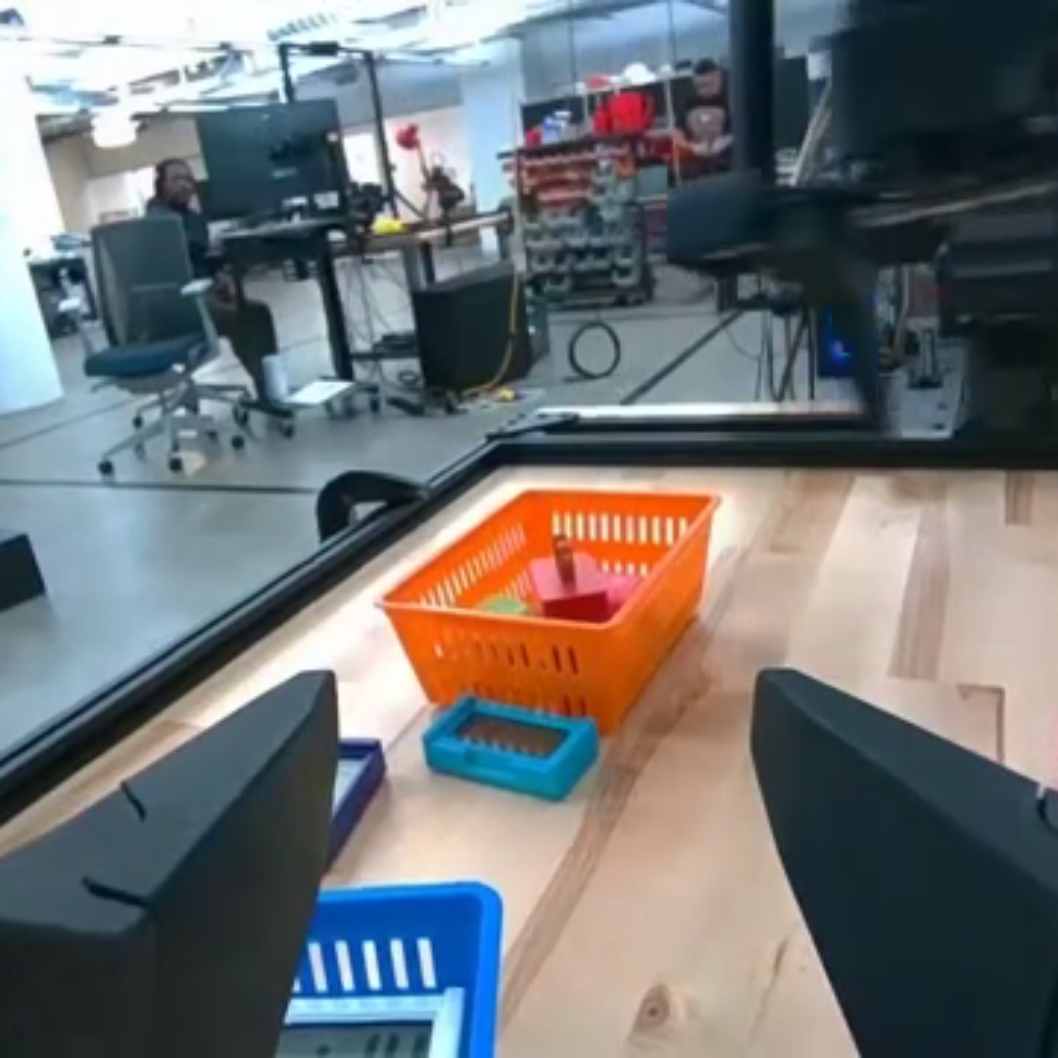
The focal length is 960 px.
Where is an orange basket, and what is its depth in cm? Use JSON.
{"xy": [556, 665], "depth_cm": 38.5}
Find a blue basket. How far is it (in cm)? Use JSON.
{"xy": [407, 938], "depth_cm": 24.0}
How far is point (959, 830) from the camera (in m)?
0.069
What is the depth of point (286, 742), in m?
0.085
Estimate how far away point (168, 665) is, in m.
0.484
